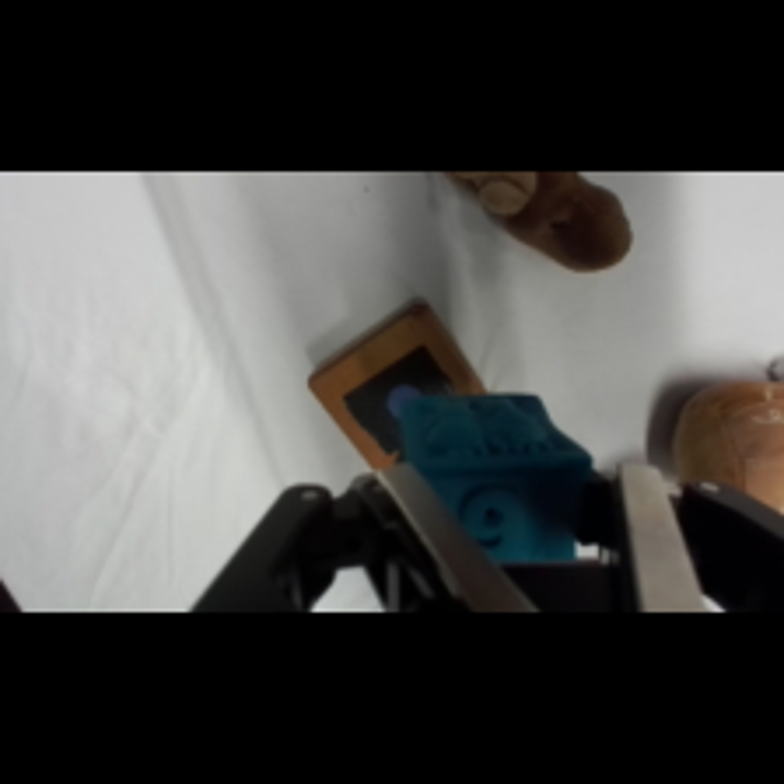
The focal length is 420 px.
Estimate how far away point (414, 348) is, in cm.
25.4
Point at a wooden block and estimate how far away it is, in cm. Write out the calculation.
Pixel: (411, 355)
Edge pixels: (340, 428), (454, 340)
Size in pixels = √((454 − 340)² + (428 − 340)²) = 144 px
Physical size ≈ 9.0 cm
Depth = focal length × physical size ÷ size in pixels = 420 × 9.0 ÷ 144 = 26.2 cm
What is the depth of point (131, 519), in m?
0.336
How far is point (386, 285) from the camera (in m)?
0.278
